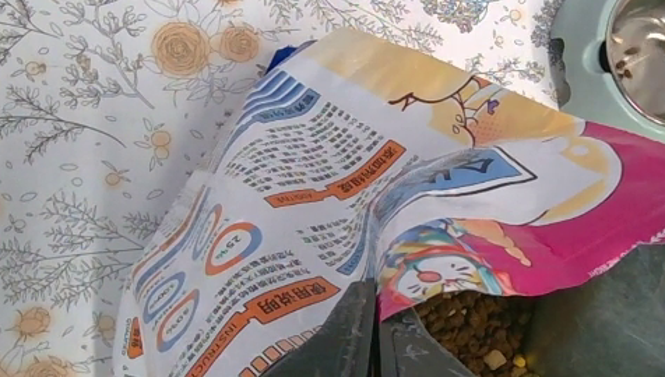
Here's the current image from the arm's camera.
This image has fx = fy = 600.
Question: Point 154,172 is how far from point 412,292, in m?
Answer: 0.337 m.

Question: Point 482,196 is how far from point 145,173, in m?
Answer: 0.326 m.

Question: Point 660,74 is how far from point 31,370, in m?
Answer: 0.517 m.

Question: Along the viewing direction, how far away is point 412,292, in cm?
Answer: 12.4 cm.

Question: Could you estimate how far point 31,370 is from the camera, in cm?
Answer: 40.5 cm.

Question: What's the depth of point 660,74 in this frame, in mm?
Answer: 473 mm.

